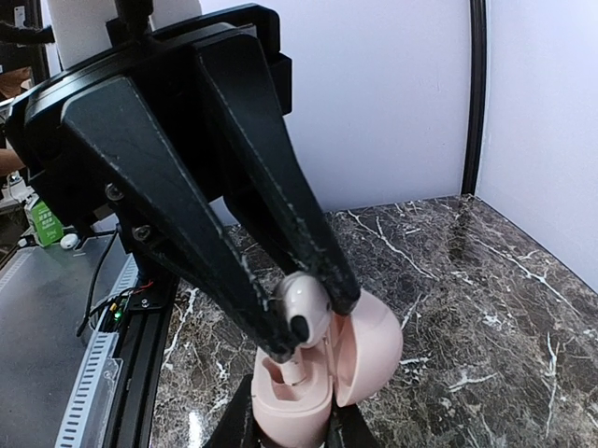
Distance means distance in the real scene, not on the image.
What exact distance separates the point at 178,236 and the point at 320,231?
29 mm

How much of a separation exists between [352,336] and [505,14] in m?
0.811

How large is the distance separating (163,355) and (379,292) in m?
0.325

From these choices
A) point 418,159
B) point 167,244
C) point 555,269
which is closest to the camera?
point 167,244

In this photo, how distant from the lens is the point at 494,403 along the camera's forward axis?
0.893 ft

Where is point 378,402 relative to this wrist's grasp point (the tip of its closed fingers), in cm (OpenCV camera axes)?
(9.7, 14.3, 21.2)

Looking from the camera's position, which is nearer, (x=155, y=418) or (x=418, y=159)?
(x=155, y=418)

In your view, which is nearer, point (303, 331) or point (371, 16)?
point (303, 331)

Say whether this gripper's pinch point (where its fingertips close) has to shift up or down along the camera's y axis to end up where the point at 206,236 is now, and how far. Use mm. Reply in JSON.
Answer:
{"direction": "up", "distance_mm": 50}

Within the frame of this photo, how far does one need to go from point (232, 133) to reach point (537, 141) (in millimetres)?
708

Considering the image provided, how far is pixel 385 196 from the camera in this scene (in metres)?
0.774

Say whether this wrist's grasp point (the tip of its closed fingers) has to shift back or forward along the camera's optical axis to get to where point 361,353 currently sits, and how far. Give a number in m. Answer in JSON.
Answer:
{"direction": "back", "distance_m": 0.027}

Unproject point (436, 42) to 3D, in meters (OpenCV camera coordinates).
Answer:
(0.344, -0.428, 0.614)

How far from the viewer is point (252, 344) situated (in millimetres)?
399

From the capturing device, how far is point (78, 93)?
0.066 meters

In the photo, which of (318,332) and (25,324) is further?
(25,324)

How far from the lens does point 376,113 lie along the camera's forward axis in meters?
0.676

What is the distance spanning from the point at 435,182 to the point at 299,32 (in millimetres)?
504

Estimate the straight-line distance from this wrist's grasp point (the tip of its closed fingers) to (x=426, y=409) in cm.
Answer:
28.5

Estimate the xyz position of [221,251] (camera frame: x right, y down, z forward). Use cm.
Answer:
(-1.3, 0.5, 6.2)

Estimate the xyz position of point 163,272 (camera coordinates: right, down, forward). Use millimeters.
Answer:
(-218, 82, 521)

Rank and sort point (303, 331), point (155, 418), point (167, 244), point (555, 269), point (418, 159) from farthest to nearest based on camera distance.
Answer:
point (418, 159), point (555, 269), point (155, 418), point (167, 244), point (303, 331)

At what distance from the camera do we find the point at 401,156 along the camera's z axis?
73.2 cm

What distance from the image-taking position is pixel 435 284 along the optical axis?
467 millimetres

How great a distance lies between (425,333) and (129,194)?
0.415 m

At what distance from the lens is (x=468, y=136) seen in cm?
73.0

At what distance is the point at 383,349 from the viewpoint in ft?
0.225
